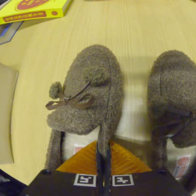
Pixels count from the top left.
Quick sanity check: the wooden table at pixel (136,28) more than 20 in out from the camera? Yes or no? no
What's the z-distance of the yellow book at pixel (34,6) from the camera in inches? 9.8 in
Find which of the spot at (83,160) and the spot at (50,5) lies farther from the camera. the spot at (50,5)
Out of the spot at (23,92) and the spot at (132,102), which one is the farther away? the spot at (23,92)
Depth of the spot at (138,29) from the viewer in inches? 8.6 in
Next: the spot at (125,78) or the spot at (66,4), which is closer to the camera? the spot at (125,78)
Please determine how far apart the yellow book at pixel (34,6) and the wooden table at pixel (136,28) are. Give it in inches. 12.7 in
